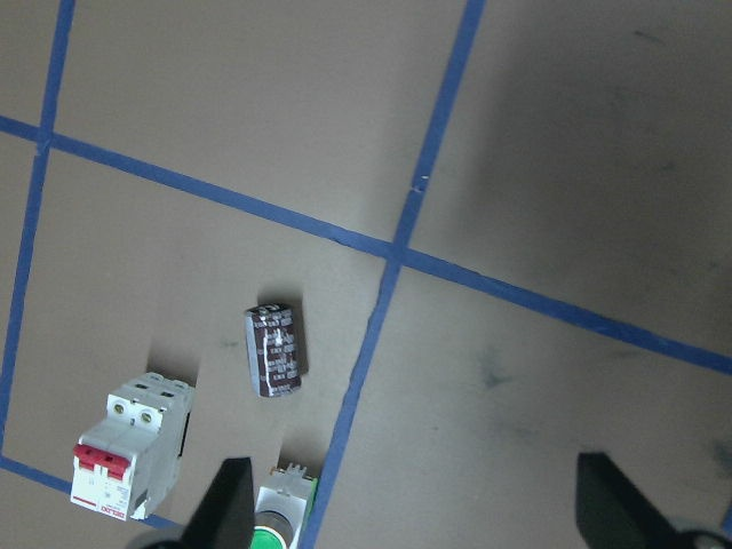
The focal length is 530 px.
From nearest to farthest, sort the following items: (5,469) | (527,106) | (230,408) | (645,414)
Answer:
(527,106) < (645,414) < (230,408) < (5,469)

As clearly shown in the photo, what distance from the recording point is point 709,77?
287 mm

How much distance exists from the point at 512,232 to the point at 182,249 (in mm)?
211

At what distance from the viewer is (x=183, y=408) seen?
1.155ft

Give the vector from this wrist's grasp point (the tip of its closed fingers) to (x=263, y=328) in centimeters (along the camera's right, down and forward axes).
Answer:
(-7.7, -2.5, 16.0)

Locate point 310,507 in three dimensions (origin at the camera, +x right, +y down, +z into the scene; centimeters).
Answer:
(-4.1, 15.9, 35.9)

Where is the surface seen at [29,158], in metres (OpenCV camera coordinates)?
(-0.229, -0.077, 0.352)

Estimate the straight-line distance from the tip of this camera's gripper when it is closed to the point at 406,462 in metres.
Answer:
0.203

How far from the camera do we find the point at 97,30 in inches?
13.02

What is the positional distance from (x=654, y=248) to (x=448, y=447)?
0.176 metres

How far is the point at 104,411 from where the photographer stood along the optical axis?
37.7cm

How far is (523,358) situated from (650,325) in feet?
0.250

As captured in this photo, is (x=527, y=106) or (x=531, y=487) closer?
(x=527, y=106)

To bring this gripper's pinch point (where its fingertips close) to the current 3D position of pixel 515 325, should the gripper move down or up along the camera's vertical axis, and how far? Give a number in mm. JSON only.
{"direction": "up", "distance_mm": 27}

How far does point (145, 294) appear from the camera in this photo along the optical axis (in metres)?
0.357

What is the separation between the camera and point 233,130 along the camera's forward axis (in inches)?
12.98

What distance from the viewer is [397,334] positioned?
13.27 inches

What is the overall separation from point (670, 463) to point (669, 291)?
11.0 centimetres

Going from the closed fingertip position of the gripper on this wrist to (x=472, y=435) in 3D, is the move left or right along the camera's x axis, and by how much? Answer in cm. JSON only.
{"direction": "right", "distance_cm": 5.4}

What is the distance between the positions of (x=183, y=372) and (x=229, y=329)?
47 millimetres

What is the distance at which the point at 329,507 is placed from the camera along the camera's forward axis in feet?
1.198

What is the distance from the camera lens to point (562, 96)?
30.0 cm

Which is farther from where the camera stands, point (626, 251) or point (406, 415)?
point (406, 415)

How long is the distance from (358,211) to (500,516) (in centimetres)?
22.1

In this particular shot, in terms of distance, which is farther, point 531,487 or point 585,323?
point 531,487

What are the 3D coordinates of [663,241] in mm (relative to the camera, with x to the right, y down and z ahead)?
(169, -18, 305)

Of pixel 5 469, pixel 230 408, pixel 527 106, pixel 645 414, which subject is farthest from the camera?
pixel 5 469
